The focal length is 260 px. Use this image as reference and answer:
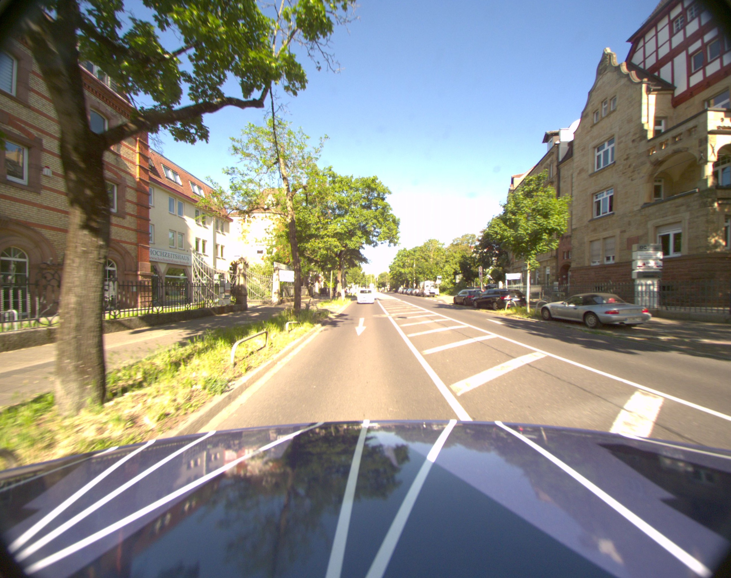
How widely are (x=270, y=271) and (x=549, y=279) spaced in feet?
96.4

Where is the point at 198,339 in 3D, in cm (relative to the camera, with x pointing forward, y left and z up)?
(709, 464, -133)

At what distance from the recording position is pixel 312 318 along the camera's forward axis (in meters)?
10.8

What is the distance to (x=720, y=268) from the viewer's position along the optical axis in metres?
12.9

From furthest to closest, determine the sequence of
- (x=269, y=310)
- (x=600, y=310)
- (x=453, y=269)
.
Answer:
(x=453, y=269) > (x=269, y=310) > (x=600, y=310)

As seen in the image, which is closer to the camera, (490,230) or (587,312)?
(587,312)

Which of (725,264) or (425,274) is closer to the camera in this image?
(725,264)

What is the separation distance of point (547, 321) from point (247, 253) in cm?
4611

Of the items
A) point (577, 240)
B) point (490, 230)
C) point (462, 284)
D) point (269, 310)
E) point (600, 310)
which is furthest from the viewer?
point (462, 284)

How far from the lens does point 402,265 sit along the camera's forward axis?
72146 millimetres

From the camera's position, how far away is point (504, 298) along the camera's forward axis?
16.9 meters

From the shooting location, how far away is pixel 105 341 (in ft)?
21.5

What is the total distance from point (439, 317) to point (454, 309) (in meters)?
7.44

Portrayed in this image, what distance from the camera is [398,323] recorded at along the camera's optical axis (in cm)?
1286

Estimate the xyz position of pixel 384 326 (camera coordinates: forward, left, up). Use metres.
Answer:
(11.79, -0.80, -1.57)

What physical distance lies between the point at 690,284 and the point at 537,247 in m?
8.34

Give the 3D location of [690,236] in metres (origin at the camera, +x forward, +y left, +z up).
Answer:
(13.60, -17.16, 2.90)

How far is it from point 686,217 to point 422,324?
1555cm

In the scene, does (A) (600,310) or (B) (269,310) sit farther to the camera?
(B) (269,310)

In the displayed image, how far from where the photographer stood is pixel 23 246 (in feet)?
31.9

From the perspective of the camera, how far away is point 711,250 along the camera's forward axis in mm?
12964

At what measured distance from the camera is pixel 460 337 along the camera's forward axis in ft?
29.7

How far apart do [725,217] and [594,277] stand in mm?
7039
